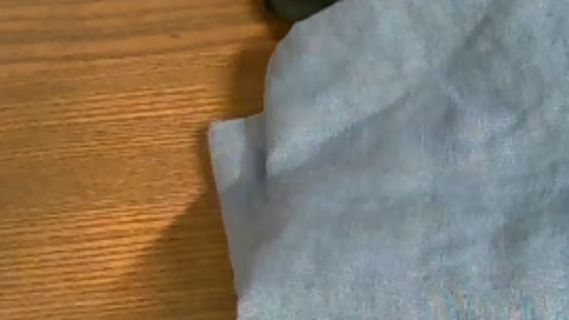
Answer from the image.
camera proximity the point at (557,142) vs the point at (104,66) - the point at (557,142)
the point at (296,236) distance from viewpoint - 158mm
camera depth of the point at (178,106) - 233mm
the point at (178,106) ↔ the point at (47,251) distance - 65mm
the point at (47,251) distance to camera - 203mm
